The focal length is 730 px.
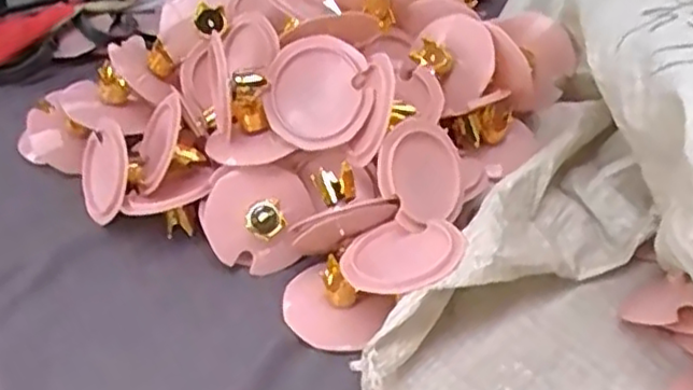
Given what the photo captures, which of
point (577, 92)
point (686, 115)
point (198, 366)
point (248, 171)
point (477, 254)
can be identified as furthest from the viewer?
point (577, 92)

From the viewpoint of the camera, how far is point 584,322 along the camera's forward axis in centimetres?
47.4

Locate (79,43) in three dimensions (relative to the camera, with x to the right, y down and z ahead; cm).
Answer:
(-27.4, -15.5, 74.7)

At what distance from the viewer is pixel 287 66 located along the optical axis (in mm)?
512

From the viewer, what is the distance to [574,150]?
51.8 centimetres

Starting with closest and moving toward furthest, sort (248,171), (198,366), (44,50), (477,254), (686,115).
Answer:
(686,115), (477,254), (198,366), (248,171), (44,50)

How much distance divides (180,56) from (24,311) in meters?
0.230

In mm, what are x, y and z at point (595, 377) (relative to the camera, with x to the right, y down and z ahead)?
(151, 111, 442)

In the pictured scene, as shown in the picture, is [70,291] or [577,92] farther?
[577,92]

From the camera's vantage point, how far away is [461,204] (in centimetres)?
50.8

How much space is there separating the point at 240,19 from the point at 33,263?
0.793ft

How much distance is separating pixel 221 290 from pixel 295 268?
0.179 ft

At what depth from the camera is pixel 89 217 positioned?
0.559 meters

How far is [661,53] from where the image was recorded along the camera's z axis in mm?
406

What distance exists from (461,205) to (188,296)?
203 mm

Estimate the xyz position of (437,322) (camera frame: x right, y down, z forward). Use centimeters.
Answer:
(5.8, 8.2, 46.9)

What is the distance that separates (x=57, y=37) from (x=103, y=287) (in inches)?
12.99

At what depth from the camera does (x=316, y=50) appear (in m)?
0.512

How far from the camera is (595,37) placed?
46.4 centimetres

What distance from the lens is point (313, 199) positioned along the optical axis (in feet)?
1.746

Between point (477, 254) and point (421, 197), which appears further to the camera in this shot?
point (421, 197)

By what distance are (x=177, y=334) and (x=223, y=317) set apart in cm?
3.4

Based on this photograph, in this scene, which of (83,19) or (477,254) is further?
(83,19)
